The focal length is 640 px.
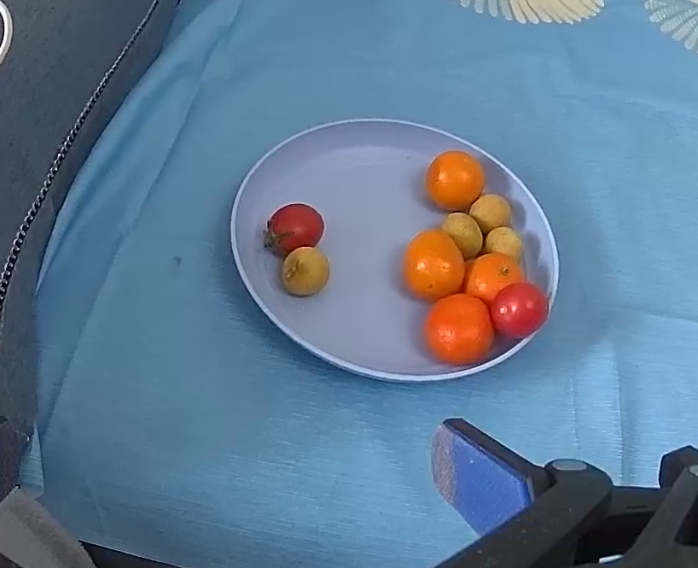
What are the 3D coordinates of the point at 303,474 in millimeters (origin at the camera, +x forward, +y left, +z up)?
(305, 21, -94)

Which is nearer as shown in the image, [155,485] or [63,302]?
[155,485]

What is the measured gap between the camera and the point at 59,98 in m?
0.354

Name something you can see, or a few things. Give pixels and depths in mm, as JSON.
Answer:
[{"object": "oranges", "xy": [434, 263], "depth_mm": 350}, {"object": "plate", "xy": [316, 348], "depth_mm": 318}]

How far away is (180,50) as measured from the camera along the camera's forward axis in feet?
1.517

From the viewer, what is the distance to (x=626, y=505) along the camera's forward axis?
9.2 cm

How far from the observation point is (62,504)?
0.919 ft

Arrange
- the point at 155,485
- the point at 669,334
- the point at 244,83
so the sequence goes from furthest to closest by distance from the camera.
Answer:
the point at 244,83 > the point at 669,334 > the point at 155,485

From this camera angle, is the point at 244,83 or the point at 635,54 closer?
the point at 244,83

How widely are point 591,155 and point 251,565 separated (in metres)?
0.378

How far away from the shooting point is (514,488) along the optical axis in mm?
105

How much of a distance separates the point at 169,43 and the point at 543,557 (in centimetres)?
48.2

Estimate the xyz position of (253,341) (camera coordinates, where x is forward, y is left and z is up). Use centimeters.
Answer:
(34.3, 5.2, -3.1)

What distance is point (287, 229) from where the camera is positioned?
0.360m

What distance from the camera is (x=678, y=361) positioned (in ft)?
1.191

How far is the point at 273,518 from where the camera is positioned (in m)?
0.292

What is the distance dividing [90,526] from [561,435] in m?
0.250

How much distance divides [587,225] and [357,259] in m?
0.171
